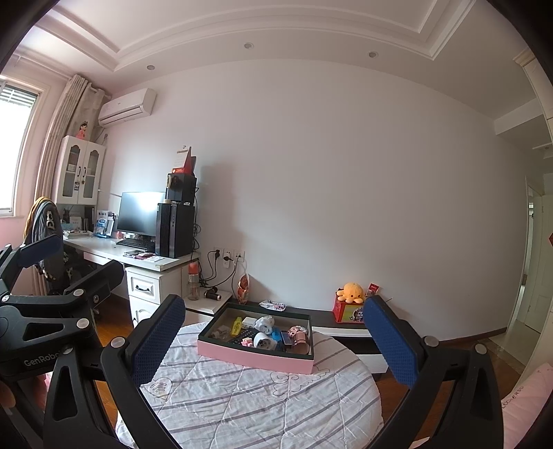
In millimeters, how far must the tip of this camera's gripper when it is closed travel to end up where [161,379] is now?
397

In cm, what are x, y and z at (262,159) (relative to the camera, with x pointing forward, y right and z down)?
(155.6, -7.7, -58.6)

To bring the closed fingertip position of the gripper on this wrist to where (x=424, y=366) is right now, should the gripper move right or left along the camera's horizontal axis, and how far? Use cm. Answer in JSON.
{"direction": "right", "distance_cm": 5.8}

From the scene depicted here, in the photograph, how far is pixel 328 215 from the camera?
1.51m

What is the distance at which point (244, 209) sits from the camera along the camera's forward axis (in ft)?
5.19

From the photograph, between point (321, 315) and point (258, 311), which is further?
point (321, 315)

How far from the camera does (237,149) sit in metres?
1.58

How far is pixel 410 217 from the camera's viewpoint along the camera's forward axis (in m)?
1.44

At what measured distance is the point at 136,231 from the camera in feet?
5.05

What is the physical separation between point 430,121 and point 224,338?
7.394ft

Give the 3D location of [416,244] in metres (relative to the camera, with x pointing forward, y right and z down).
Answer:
(1.434, 1.166, 0.063)

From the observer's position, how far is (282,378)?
401 millimetres

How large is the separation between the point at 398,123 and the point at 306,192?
3.484 ft

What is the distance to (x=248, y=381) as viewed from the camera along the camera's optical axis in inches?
14.98

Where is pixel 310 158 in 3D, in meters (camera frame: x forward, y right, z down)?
(1.513, 0.290, -0.588)

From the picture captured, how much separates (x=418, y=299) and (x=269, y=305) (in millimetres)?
1262

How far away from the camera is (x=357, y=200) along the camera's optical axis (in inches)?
58.46

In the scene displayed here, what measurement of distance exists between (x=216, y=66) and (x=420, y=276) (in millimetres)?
2704

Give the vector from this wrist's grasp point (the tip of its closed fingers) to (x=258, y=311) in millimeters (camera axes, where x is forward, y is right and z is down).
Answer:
(536, -46, 206)

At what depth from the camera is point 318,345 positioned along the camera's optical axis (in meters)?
0.55

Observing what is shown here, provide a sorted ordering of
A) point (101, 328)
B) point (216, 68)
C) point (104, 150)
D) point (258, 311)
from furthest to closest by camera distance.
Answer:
1. point (104, 150)
2. point (216, 68)
3. point (101, 328)
4. point (258, 311)

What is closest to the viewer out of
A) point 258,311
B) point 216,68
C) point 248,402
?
point 248,402

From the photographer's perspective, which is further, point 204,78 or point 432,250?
point 204,78

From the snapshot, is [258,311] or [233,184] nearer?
[258,311]

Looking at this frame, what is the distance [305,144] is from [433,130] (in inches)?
50.44

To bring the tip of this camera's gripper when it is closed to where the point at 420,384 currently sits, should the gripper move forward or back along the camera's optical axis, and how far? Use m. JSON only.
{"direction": "back", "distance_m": 0.082}

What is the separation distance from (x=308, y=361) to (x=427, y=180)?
173.9 centimetres
